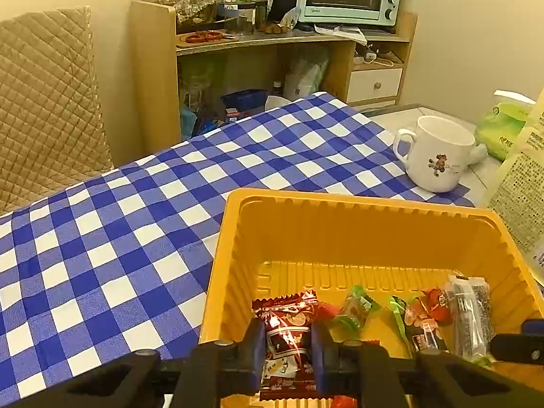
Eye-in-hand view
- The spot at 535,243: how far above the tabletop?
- Its height is 1.2 inches.
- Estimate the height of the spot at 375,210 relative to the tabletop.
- Its height is 2.3 inches.
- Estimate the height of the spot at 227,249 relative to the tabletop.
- It's 2.4 inches up.
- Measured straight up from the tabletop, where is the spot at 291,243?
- It's 0.7 inches up.
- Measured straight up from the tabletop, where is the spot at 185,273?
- Its height is 0.0 inches.
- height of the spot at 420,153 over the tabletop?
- Its height is 1.9 inches.
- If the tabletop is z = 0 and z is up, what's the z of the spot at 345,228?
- It's 1.5 inches up.
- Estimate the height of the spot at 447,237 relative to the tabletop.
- It's 1.4 inches up.
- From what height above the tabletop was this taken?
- It's 10.2 inches up.
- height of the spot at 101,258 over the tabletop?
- Its height is 0.0 inches.
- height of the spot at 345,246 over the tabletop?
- It's 0.7 inches up.
